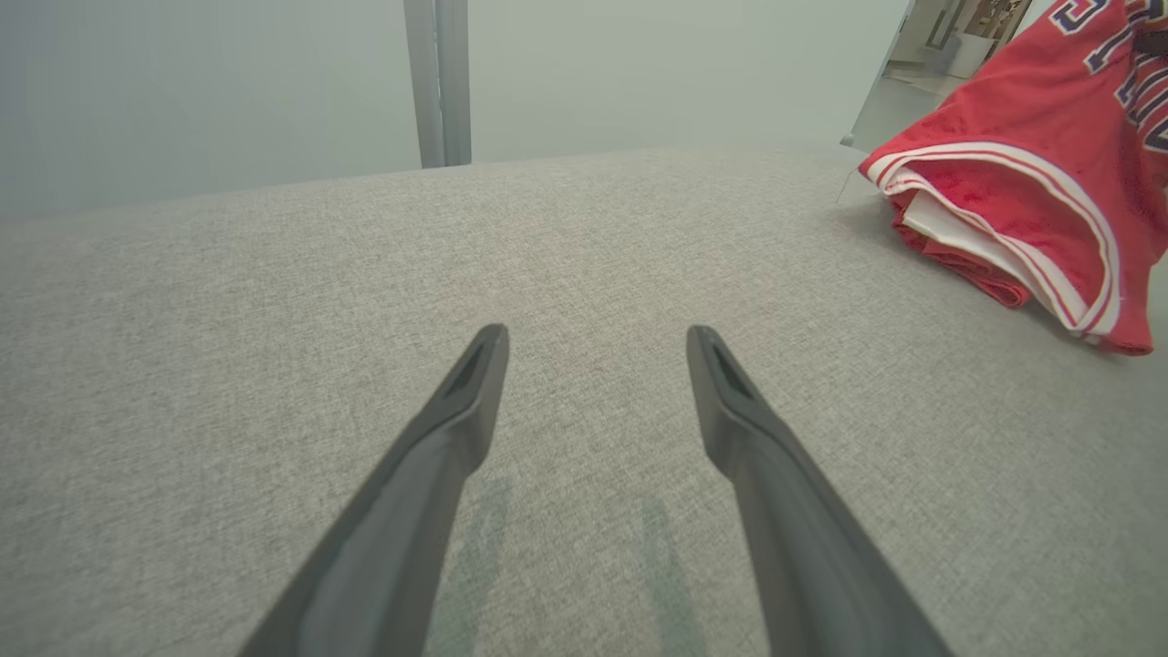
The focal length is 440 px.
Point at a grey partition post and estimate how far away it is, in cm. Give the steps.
Pixel: (438, 83)
Opposite edges: (411, 84), (468, 82)
Apparent size = √((468 − 411)² + (84 − 82)²) = 57 px
Physical size ≈ 7.2 cm
Distance = focal length × physical size / apparent size = 440 × 7.2 / 57 = 55.6 cm
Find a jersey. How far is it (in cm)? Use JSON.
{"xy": [1031, 183], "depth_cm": 26.9}
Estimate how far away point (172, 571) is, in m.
0.105
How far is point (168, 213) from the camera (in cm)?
24.3
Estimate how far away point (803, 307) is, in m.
0.229
